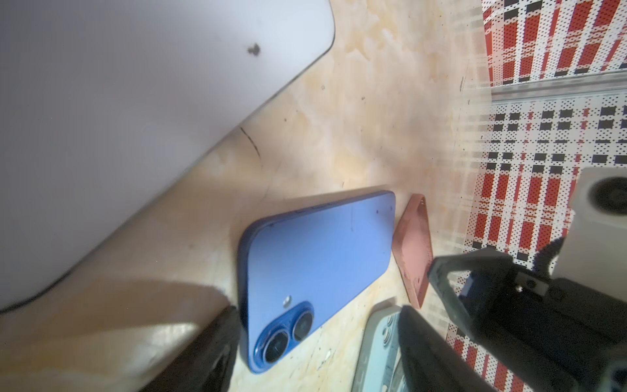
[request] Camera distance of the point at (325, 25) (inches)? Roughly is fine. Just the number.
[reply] 4
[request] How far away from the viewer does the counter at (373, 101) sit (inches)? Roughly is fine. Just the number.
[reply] 6
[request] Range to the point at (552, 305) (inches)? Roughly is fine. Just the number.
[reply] 6
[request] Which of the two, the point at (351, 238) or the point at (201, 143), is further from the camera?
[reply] point at (351, 238)
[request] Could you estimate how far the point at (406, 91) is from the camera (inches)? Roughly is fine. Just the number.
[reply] 8
